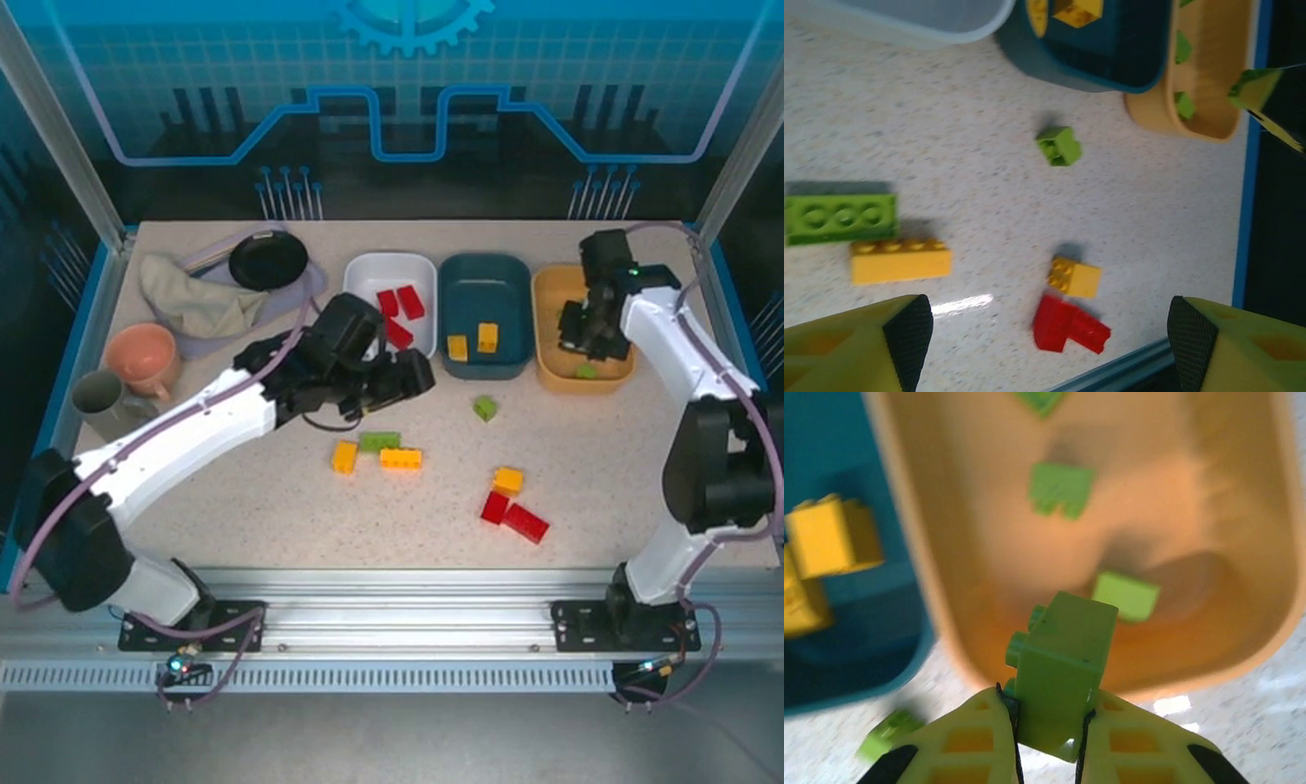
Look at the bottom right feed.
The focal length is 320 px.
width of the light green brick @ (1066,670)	2.4 cm.
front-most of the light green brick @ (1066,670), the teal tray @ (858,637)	The light green brick.
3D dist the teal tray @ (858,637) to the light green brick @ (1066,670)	20.7 cm.
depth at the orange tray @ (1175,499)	19.0 cm.
